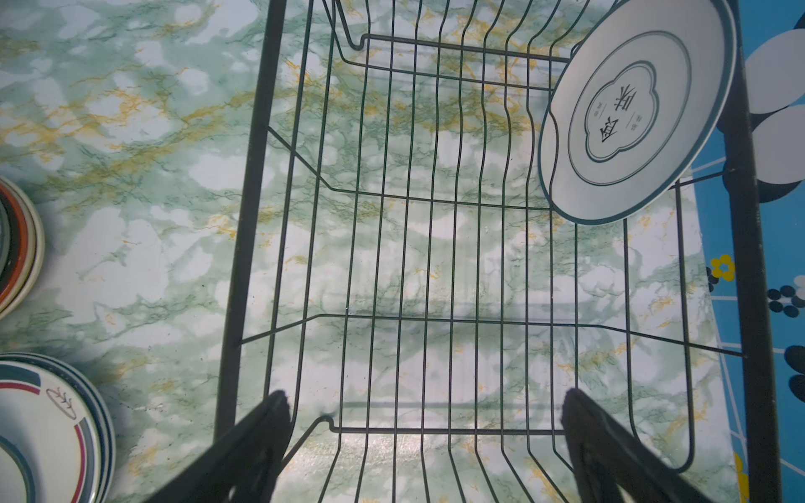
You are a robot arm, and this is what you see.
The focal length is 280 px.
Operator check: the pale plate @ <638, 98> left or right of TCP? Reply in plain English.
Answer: Right, that's it.
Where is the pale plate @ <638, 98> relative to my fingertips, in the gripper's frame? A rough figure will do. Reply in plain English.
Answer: You'd move 18 cm right, 9 cm up and 19 cm forward.
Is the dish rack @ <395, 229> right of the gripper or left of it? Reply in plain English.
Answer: The answer is left.
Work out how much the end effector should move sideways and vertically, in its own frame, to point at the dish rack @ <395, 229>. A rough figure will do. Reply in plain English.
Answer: The alignment correction needed for the dish rack @ <395, 229> in the gripper frame is 3 cm left and 4 cm down.
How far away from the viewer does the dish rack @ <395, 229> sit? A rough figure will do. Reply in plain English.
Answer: That's 31 cm.
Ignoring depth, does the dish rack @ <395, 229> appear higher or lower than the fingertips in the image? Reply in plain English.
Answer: In the image, the dish rack @ <395, 229> appears higher than the fingertips.
